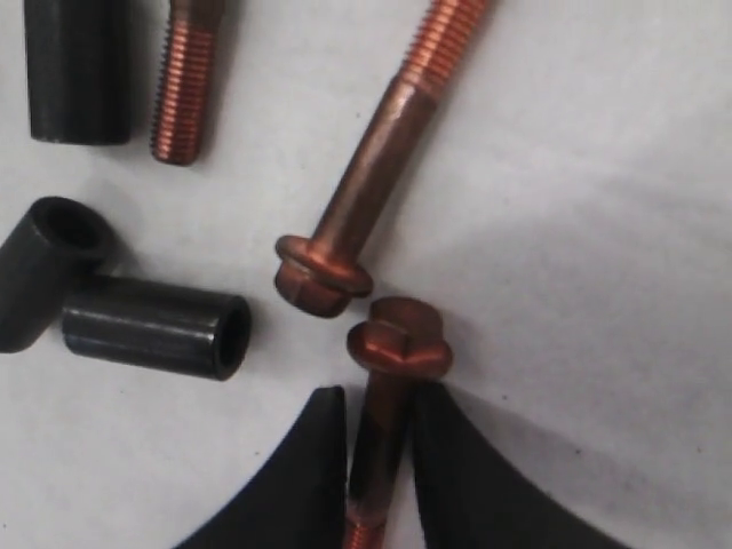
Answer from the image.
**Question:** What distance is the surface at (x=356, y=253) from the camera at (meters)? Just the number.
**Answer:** 0.102

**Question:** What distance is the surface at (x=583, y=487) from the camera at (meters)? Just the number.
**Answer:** 0.114

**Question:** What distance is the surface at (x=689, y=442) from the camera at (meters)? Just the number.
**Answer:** 0.107

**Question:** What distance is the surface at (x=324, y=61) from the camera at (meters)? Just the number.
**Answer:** 0.106

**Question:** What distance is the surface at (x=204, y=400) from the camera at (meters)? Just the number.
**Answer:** 0.129

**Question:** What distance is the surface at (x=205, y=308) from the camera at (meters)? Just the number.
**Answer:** 0.111

